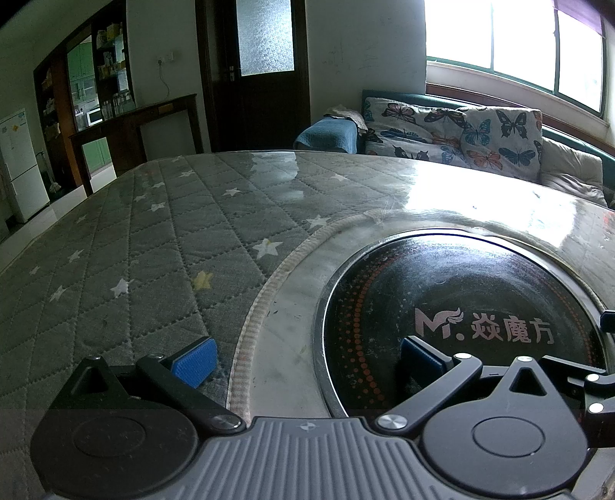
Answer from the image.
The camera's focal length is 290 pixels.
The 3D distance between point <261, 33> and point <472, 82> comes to 1.80 m.
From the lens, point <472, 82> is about 1.69 m away.
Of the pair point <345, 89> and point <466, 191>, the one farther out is point <345, 89>.
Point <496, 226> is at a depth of 0.26 m.
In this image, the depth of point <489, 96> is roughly 1.50 m.
